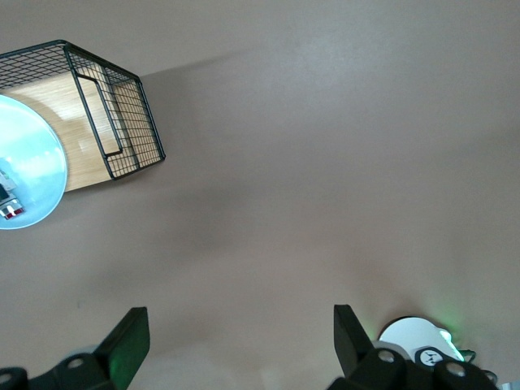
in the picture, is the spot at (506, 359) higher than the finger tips no
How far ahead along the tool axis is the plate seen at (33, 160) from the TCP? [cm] 29cm
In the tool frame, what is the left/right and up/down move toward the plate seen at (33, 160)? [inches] 12in left, then 3in up
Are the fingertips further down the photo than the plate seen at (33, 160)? yes
